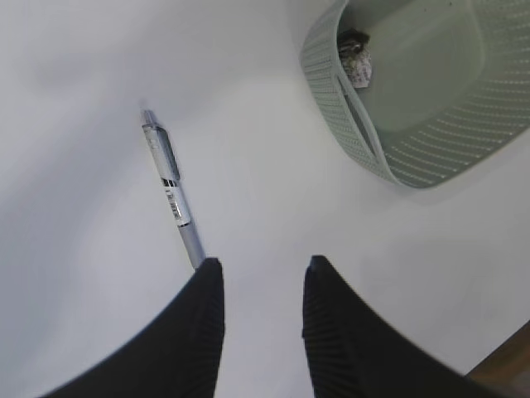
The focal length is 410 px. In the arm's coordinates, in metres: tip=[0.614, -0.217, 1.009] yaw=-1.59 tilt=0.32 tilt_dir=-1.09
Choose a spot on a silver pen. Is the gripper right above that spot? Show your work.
Silver pen: at (157, 137)
Spot straight below the gripper: (180, 143)
Offset right in the picture: about -0.017 m
Offset up in the picture: about 0.007 m
Picture right, in the arm's axes = (cos(yaw), sin(yaw)) = (cos(-1.59), sin(-1.59)) = (-0.019, -1.000)
Picture up, in the arm's axes = (-sin(yaw), cos(yaw)) = (1.000, -0.019)
Move = offset right * picture right + offset up * picture up = -0.017 * (-0.019, -1.000) + 0.007 * (1.000, -0.019) = (0.007, 0.017) m
Target = tip + move = (0.614, -0.217) + (0.007, 0.017) = (0.621, -0.200) m
Distance to move = sqrt(0.007^2 + 0.017^2) = 0.018 m
Lined up (within 0.02 m)? 0.018 < 0.02, so yes
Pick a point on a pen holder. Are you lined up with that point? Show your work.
Pen holder: at (445, 99)
Spot straight below the gripper: (180, 143)
Offset right in the picture: about 0.249 m
Offset up in the picture: about 0.028 m
Picture right, in the arm's axes = (cos(yaw), sin(yaw)) = (cos(-1.59), sin(-1.59)) = (-0.019, -1.000)
Picture up, in the arm's axes = (-sin(yaw), cos(yaw)) = (1.000, -0.019)
Move = offset right * picture right + offset up * picture up = 0.249 * (-0.019, -1.000) + 0.028 * (1.000, -0.019) = (0.023, -0.250) m
Target = tip + move = (0.614, -0.217) + (0.023, -0.250) = (0.637, -0.467) m
Distance to move = sqrt(0.023^2 + (-0.250)^2) = 0.251 m
Lined up (within 0.02 m)? 0.251 >= 0.02, so no
